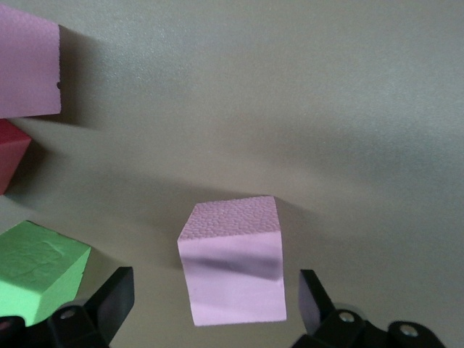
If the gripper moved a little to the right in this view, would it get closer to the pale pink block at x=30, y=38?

No.

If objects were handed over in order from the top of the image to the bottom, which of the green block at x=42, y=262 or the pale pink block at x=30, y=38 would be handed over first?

The pale pink block.

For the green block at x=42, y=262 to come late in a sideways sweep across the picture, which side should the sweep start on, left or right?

Right.

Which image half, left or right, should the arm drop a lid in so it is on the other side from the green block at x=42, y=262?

Right.

